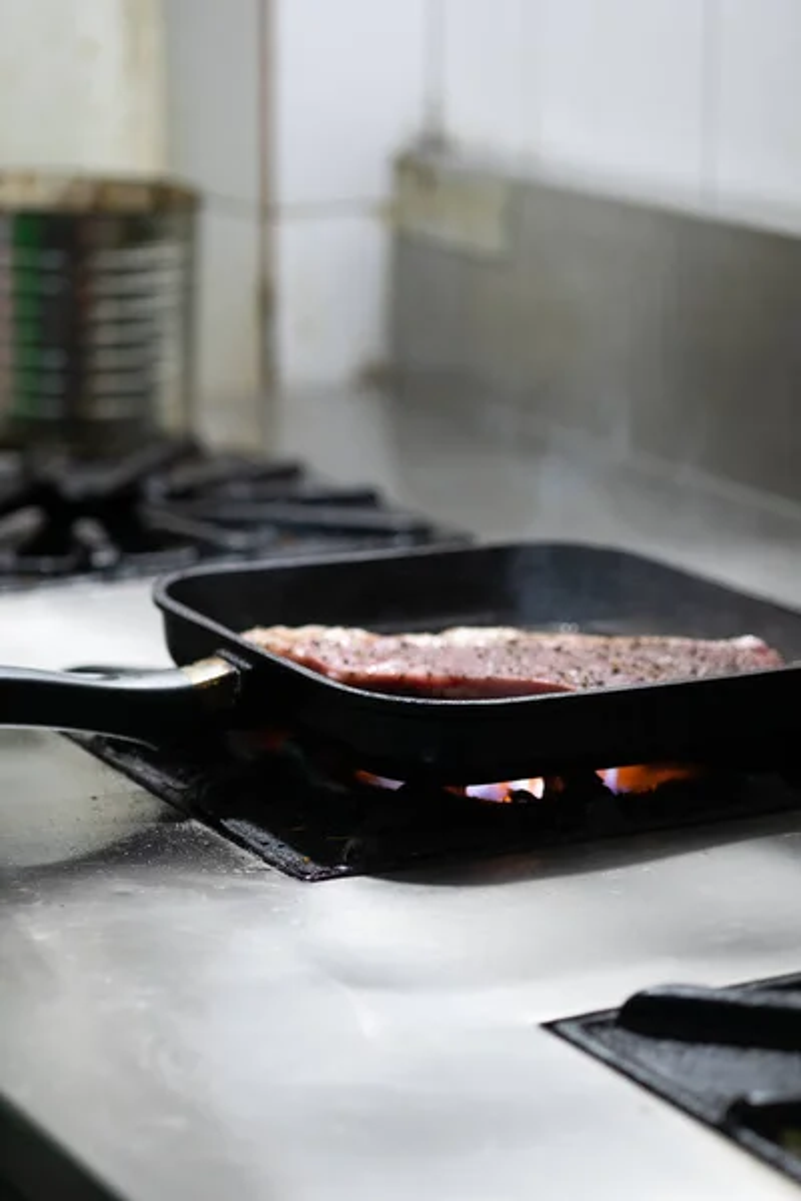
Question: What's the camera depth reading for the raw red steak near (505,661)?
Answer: It's roughly 1339 mm from the lens.

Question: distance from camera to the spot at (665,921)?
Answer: That's 1180 mm.

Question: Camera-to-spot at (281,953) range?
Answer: I'd estimate 1151 mm.

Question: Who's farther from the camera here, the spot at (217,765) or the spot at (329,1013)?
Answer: the spot at (217,765)

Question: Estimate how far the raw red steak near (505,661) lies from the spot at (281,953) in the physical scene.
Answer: Straight line: 223 mm.

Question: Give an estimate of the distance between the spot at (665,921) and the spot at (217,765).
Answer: My estimate is 221 mm.

